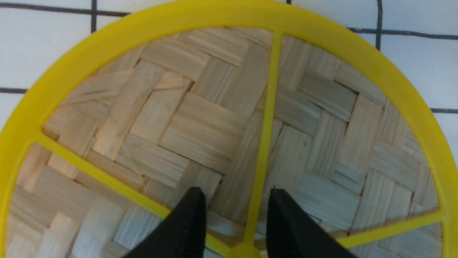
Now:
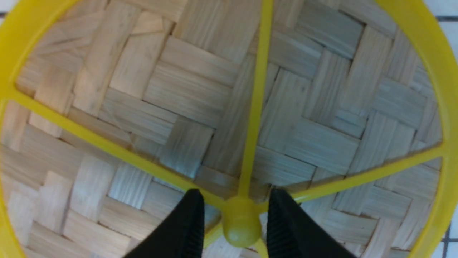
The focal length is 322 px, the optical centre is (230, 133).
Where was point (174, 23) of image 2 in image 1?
[192, 81]
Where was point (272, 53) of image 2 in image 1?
[277, 111]
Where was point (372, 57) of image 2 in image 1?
[366, 121]
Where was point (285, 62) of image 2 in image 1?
[289, 119]
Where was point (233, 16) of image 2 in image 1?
[243, 79]
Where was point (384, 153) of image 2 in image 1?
[385, 212]
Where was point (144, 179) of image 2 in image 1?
[151, 222]
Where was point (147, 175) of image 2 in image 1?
[155, 218]
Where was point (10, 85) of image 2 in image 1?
[37, 128]
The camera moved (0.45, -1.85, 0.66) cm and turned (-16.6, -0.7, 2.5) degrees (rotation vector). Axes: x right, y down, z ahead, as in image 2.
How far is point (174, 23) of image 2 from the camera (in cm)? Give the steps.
Same point in image 1: (192, 81)
Lens distortion: small
Corrected for the turn = (192, 81) rotated by (16.6, 0.7, -2.5) degrees = (188, -20)
Shift in y = -20 - 23 = -43 px
Pixels from centre = -20 - 133 = -153 px
Depth = (focal length · move down - pixels from centre · move ahead) / shift = (322 · (-1.85) - (-153) · 0.66) / (-43) = (-595.7 - (-100.98)) / (-43) = -494.72 / (-43) = 11.5 cm
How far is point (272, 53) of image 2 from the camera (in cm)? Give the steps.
Same point in image 1: (277, 111)
Lens distortion: small
Corrected for the turn = (277, 111) rotated by (16.6, 0.7, -2.5) degrees = (281, 10)
Shift in y = 10 - 53 = -43 px
Pixels from centre = 10 - 133 = -123 px
Depth = (focal length · move down - pixels from centre · move ahead) / shift = (322 · (-1.85) - (-123) · 0.66) / (-43) = (-595.7 - (-81.18)) / (-43) = -514.52 / (-43) = 12.0 cm
